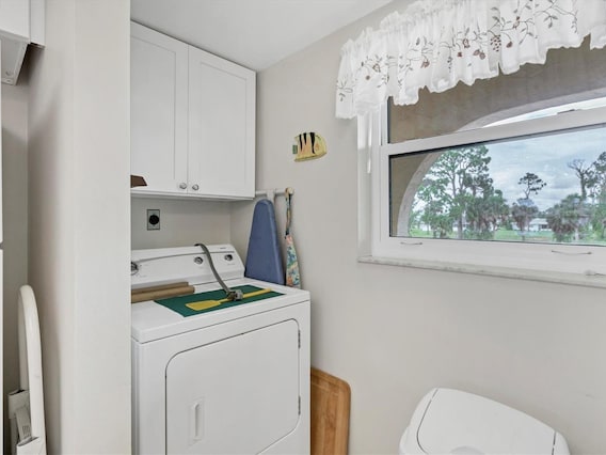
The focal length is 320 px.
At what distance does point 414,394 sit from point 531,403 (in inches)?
18.2

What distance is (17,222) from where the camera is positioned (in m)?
1.45

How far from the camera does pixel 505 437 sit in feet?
3.38

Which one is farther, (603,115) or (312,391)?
(312,391)

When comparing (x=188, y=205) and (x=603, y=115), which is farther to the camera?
(x=188, y=205)

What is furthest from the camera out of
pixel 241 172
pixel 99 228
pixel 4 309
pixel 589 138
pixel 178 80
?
pixel 241 172

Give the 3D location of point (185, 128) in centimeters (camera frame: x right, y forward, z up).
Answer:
(-65, 178, 55)

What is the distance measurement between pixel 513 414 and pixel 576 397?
0.71ft

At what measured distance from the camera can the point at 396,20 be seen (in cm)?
139

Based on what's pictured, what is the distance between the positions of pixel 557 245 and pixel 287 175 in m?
1.36

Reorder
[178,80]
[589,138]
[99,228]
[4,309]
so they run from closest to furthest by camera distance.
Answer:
1. [99,228]
2. [589,138]
3. [4,309]
4. [178,80]

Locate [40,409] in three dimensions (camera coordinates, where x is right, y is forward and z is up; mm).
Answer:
(-757, 925, -524)

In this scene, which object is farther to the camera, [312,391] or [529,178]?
[312,391]

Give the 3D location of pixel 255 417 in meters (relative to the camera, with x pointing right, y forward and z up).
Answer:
(-0.21, 1.43, -0.85)

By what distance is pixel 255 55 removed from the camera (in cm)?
194

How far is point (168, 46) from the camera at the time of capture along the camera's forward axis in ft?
5.55

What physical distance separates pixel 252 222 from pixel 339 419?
122 centimetres

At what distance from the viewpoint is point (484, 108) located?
1.36 metres

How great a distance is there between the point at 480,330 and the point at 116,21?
5.45ft

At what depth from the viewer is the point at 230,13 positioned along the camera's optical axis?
1.56 meters

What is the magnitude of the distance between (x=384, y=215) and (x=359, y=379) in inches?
34.1

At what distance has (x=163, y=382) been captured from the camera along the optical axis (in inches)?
45.3

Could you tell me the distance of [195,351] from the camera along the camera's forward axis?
1.24 m
